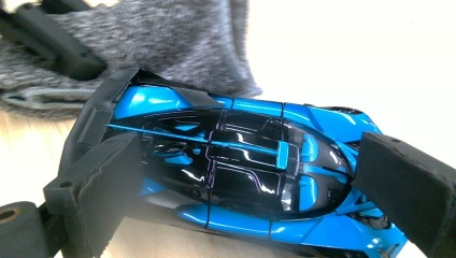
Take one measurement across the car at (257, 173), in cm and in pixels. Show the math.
Real size ~ 6.3 cm
Edge pixels: (245, 238), (271, 101)
Size in the image = sqrt((271 - 245)**2 + (238 - 101)**2) = 139 px
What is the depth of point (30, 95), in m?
0.121
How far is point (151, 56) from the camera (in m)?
0.116
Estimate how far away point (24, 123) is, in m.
0.141
